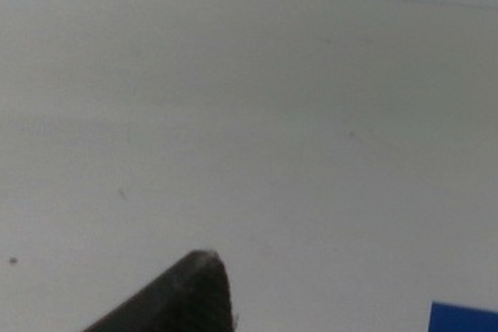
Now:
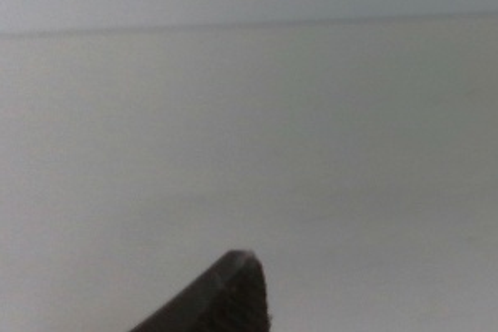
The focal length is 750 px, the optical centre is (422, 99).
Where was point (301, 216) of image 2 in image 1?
[160, 96]
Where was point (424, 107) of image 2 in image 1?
[322, 43]
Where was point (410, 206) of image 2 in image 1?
[292, 104]
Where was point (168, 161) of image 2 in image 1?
[13, 37]
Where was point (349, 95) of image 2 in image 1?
[241, 25]
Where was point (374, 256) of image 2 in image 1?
[240, 133]
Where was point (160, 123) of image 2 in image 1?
[15, 11]
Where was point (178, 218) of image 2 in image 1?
[7, 77]
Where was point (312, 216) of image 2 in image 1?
[174, 98]
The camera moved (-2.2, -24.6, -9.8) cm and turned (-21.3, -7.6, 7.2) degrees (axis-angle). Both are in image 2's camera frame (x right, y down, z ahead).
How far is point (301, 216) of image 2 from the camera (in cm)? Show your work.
Match in image 1: (160, 96)
Lens distortion: small
Without the rotation = (160, 96) rotated by (21.3, 7.6, -7.2) degrees = (239, -162)
Parallax in y = -162 - 216 = -378 px
Pixels from centre = -162 - 99 = -261 px
Depth = (focal length * move down - pixels from centre * move ahead) / parallax = (750 * (-24.6) - (-261) * (-9.8)) / (-378) = (-18450 - 2557.8) / (-378) = -21007.8 / (-378) = 55.6 cm
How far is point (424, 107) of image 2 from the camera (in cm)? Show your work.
Match in image 1: (322, 43)
Lens distortion: small
Without the rotation = (322, 43) rotated by (21.3, 7.6, -7.2) degrees = (392, -249)
Parallax in y = -249 - 107 = -356 px
Pixels from centre = -249 - 99 = -348 px
Depth = (focal length * move down - pixels from centre * move ahead) / parallax = (750 * (-24.6) - (-348) * (-9.8)) / (-356) = (-18450 - 3410.4) / (-356) = -21860.4 / (-356) = 61.4 cm
